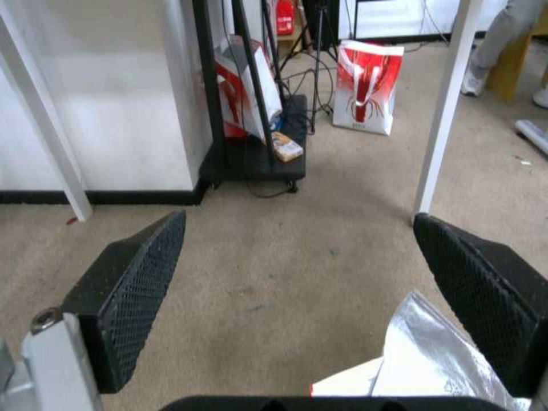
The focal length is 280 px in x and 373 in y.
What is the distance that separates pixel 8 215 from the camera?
1.110 meters

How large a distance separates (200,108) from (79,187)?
19.67 inches

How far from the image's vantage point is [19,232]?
3.394ft

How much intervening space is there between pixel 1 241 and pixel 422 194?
4.825 feet

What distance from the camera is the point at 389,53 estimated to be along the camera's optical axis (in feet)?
4.083

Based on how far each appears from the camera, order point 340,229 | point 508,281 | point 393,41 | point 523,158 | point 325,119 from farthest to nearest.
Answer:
point 393,41
point 325,119
point 523,158
point 340,229
point 508,281

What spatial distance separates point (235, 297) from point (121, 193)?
0.621m

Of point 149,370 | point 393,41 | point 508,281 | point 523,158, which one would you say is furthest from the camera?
point 393,41

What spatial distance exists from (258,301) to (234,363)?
15.1cm

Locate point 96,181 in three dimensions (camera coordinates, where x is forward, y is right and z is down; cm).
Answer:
(107.3, -69.8, -7.2)

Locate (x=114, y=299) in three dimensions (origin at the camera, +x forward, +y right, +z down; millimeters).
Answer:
(72, -42, 18)

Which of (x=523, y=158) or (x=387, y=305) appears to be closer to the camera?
(x=387, y=305)

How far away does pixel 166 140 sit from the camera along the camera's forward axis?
96.8 centimetres

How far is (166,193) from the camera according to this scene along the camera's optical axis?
3.485 feet

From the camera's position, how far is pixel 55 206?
1.125 metres

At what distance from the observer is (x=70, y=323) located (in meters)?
0.064

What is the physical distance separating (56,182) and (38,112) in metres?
0.297

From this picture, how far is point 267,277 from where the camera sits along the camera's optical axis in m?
0.820

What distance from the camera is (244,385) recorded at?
0.610m

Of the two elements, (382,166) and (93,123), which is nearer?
(93,123)

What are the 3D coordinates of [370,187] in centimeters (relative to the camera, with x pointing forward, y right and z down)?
(109.4, 37.5, -5.6)

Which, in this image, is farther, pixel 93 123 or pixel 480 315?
pixel 93 123

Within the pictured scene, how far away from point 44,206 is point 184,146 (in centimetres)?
66.6
